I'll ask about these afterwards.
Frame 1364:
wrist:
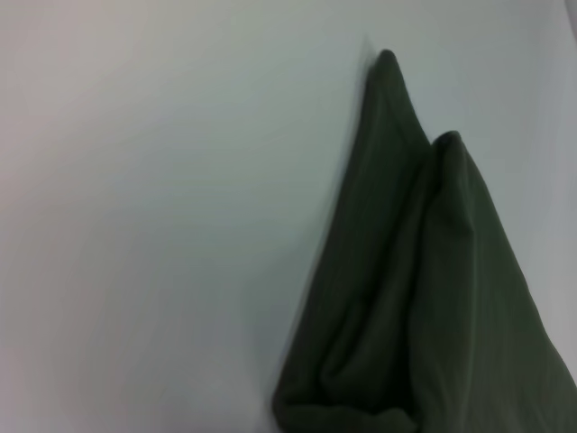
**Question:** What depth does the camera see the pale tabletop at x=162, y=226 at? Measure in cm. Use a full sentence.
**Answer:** As far as I can tell, the pale tabletop at x=162, y=226 is 15.8 centimetres from the camera.

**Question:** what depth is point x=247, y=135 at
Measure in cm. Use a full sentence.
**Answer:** Seen from the camera, point x=247, y=135 lies at a depth of 19.4 centimetres.

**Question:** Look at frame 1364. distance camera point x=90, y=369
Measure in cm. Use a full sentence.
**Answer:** The camera is separated from point x=90, y=369 by 13.3 centimetres.

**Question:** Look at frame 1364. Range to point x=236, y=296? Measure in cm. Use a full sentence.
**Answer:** The distance between the lens and point x=236, y=296 is 17.8 centimetres.

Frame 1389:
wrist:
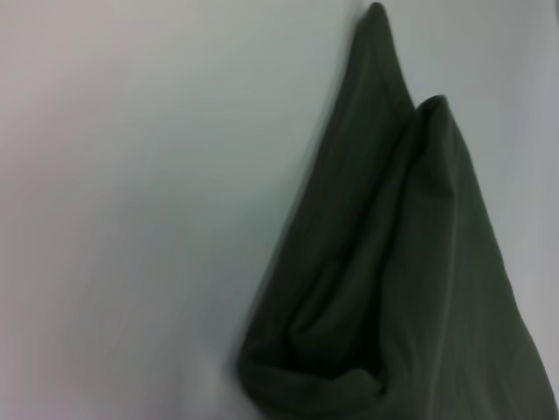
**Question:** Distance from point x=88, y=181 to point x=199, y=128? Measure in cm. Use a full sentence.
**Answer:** Taking depth into account, point x=199, y=128 and point x=88, y=181 are 4.4 centimetres apart.

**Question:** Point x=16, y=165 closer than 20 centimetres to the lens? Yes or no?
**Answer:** yes

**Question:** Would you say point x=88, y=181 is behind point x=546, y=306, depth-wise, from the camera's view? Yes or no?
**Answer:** no

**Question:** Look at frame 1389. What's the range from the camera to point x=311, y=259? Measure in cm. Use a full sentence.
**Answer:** The distance between the camera and point x=311, y=259 comes out to 19.7 centimetres.

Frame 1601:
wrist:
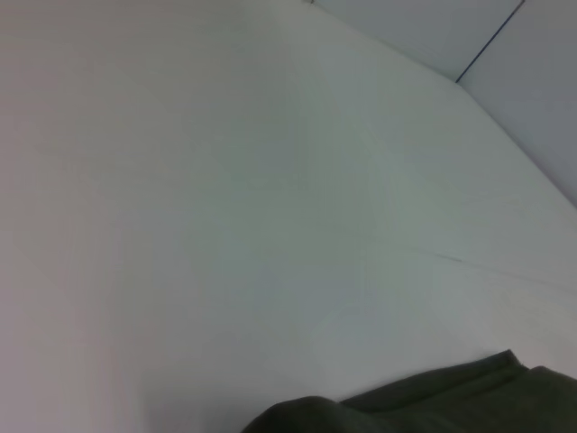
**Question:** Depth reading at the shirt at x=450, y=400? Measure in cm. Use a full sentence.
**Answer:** The shirt at x=450, y=400 lies at roughly 31.2 centimetres from the camera.

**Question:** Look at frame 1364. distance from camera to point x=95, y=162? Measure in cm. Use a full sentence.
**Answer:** The distance from the camera to point x=95, y=162 is 14.3 centimetres.

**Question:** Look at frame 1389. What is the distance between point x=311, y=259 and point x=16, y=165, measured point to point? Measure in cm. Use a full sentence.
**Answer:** Taking depth into account, point x=311, y=259 and point x=16, y=165 are 11.0 centimetres apart.

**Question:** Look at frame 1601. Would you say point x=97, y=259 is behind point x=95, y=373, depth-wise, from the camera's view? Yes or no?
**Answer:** yes

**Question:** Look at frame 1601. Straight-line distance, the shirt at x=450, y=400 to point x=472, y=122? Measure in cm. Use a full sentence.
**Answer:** The straight-line distance between the shirt at x=450, y=400 and point x=472, y=122 is 67.8 centimetres.

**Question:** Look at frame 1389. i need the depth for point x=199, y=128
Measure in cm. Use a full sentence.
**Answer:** Point x=199, y=128 sits 16.4 centimetres from the camera.

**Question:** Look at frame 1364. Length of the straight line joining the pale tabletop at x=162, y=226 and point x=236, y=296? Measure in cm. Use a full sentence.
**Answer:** As the crow flies, the pale tabletop at x=162, y=226 to point x=236, y=296 is 3.6 centimetres.

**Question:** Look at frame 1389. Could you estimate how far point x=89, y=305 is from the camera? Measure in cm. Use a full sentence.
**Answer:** Point x=89, y=305 appears at a camera distance of 12.8 centimetres.

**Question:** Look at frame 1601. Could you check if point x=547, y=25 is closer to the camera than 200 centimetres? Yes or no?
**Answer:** yes

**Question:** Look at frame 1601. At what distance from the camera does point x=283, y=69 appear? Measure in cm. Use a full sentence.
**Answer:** The distance from the camera to point x=283, y=69 is 57.7 centimetres.

